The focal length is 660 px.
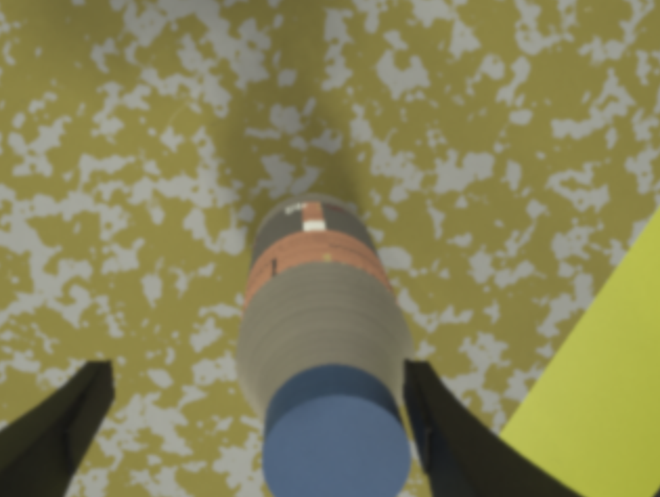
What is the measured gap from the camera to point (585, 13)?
0.802 ft

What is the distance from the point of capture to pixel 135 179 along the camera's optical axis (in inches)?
9.92

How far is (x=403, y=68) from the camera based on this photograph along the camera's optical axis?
9.69 inches

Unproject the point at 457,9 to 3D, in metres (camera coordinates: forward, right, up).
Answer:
(0.241, 0.046, 0.086)

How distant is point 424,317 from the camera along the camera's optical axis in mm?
277

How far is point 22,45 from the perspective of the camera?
235mm

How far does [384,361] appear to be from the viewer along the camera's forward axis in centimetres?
15.2

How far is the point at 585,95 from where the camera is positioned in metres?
0.253

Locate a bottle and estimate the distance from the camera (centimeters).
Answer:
(325, 363), 14.3 centimeters

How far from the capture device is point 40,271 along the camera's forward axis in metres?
0.261
